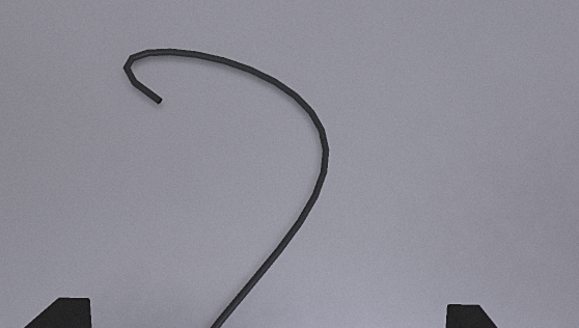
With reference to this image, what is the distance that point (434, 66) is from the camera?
0.317 metres

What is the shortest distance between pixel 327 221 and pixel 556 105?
17.0 cm

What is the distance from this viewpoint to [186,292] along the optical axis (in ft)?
0.823

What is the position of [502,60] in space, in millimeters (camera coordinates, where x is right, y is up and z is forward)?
(136, 66, 328)

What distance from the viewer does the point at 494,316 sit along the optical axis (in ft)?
0.900

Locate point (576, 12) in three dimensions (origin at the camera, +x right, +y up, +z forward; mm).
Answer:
(197, 104, 352)

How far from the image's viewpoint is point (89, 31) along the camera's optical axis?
283 millimetres

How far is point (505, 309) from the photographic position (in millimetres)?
277

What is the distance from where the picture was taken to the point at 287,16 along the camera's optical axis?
1.015 ft

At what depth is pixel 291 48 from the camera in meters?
0.303

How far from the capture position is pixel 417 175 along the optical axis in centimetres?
29.2

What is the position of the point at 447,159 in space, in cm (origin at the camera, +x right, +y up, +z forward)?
(9.1, 0.3, 29.9)

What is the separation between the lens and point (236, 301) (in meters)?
0.250
